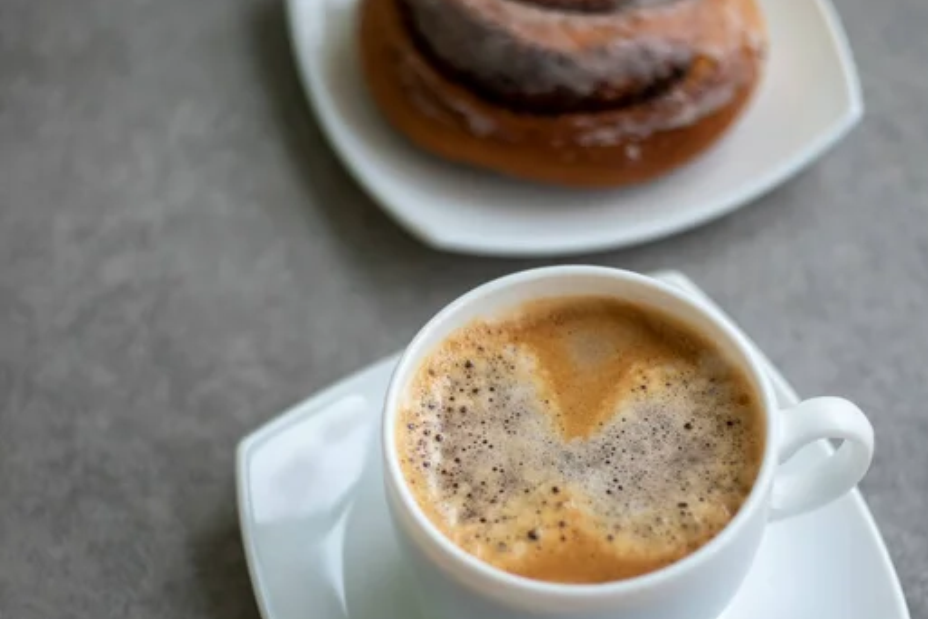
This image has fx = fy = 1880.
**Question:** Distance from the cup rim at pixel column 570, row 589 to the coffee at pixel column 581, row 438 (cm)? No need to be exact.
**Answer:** Around 5 centimetres, point to point.

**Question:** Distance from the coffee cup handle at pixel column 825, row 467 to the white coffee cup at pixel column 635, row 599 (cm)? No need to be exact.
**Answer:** Around 6 centimetres, point to point.

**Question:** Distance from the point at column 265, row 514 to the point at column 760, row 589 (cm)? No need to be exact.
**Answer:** Around 12 centimetres, point to point.

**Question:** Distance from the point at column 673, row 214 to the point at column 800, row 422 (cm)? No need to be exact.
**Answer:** Around 15 centimetres, point to point.

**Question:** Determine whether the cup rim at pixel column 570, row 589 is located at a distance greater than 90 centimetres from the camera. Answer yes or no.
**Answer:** No

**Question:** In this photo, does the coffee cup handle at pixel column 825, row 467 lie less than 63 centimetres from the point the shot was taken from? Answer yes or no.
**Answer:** Yes

